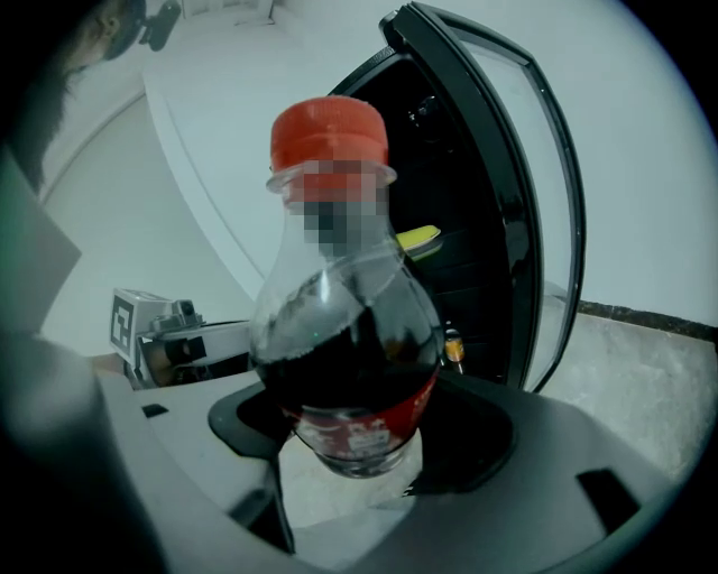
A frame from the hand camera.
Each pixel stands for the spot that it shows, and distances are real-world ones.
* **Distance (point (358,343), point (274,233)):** 30 inches.
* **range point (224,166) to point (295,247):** 35 inches.
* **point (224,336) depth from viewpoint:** 5 inches.
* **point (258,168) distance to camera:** 24 inches.
